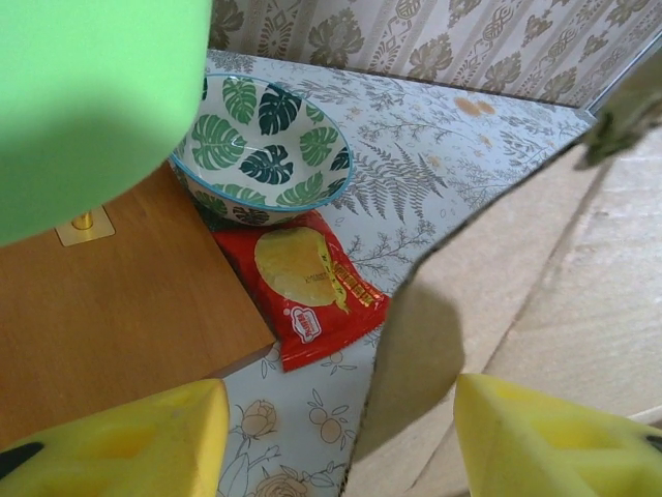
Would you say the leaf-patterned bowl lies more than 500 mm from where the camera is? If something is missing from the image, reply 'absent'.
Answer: No.
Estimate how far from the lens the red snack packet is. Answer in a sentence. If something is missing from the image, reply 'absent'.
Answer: I'd say 238 mm.
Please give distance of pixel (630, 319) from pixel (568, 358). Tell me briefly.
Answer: Just about 20 mm.
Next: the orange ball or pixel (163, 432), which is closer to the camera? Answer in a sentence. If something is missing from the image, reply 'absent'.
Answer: absent
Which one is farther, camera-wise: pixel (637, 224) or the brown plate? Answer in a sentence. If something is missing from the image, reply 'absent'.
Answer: absent
